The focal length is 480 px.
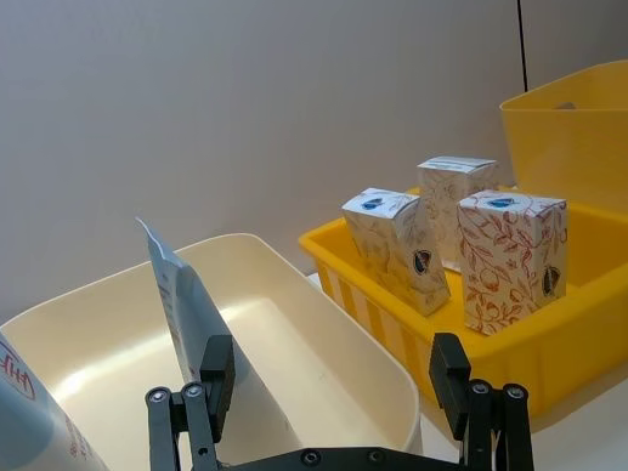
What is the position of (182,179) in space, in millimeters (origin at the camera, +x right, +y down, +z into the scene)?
(-123, -53, 452)

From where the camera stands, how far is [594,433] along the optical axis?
25.4 cm

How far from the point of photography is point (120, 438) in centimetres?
35.0

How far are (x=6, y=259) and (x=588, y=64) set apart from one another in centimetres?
68.7

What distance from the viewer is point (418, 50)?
1.681 ft

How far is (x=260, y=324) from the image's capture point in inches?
17.47

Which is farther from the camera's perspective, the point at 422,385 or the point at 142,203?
the point at 142,203

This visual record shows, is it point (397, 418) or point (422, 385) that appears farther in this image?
point (422, 385)

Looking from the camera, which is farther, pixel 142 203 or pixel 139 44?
pixel 142 203

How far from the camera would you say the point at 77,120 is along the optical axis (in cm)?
40.6

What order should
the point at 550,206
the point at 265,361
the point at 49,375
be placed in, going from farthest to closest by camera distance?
1. the point at 49,375
2. the point at 265,361
3. the point at 550,206

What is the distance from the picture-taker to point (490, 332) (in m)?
0.339

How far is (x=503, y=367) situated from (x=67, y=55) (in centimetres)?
39.5

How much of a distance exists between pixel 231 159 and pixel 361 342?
26.0 cm

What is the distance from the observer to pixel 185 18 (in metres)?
0.418

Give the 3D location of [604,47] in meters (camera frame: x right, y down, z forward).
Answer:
(0.368, -0.238, 0.611)

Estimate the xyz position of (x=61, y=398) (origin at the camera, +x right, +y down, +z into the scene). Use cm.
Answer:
(-22.3, 14.4, 41.3)

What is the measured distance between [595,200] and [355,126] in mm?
243

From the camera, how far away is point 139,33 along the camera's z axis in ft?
1.335

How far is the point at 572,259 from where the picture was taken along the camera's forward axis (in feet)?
1.200

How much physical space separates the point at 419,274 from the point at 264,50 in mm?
253

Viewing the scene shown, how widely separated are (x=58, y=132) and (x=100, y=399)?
9.01 inches

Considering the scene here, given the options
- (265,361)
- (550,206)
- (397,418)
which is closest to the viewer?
(397,418)
